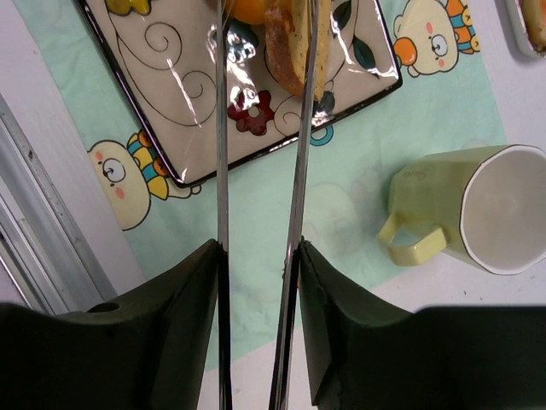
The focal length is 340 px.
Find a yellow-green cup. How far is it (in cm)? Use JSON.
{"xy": [473, 204], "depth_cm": 21.2}
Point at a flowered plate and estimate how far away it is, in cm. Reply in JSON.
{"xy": [158, 43], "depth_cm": 25.3}
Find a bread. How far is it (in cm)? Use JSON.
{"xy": [287, 16], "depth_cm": 21.3}
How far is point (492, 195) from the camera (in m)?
0.218
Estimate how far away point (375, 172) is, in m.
0.309
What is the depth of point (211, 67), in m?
0.263
